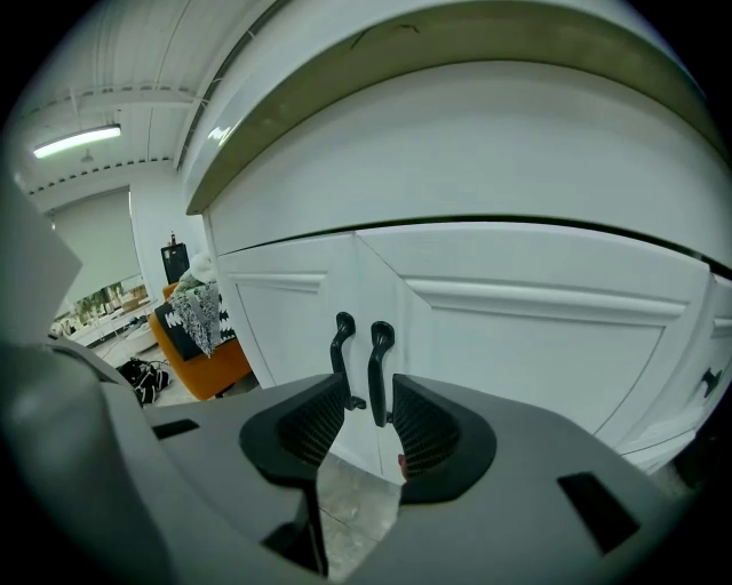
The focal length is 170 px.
(1) Would the surface at column 510, row 247 be more than 200 millimeters from the camera in this shot? (Y/N)
Solution: N
(2) For this image, determine the depth of the surface at column 424, row 234. (in mm)
Solution: 91 millimeters
(3) Which lies at a shorter distance from the camera: the surface at column 257, row 337 or the surface at column 403, row 306?
Solution: the surface at column 403, row 306
(4) Work out how far the surface at column 474, row 318 is from the camera's viewpoint. (in mm)
Solution: 92 millimeters
(5) In this picture, how far from the camera is the surface at column 311, row 314? (in mm)
Solution: 168 millimeters
(6) what depth is the surface at column 315, row 337 at
(in mm)
Solution: 179 millimeters
(7) Give me the direct distance from the surface at column 403, row 306 to the surface at column 424, row 234. (in mm)
Solution: 48 millimeters
(8) Please determine how far apart the surface at column 257, row 337 and the surface at column 510, row 247 are. (in mm)
Solution: 344 millimeters
